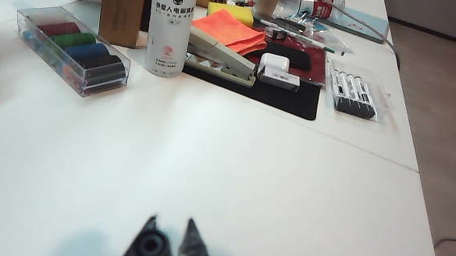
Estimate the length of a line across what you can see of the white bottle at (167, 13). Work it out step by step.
Real span ≈ 6.1 cm
Endpoints: (151, 12), (191, 16)
Span in pixels = √((191 − 151)² + (16 − 12)²) = 40 px
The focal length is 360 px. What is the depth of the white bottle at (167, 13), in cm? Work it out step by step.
Depth = focal length × real span / span in pixels = 360 × 6.1 / 40 = 54.9 cm
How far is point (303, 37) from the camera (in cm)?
85.3
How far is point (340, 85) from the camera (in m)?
0.68
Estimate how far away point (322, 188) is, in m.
0.45
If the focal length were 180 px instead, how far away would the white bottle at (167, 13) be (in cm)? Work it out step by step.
Depth = focal length × real span / span in pixels = 180 × 6.1 / 40 = 27.4 cm
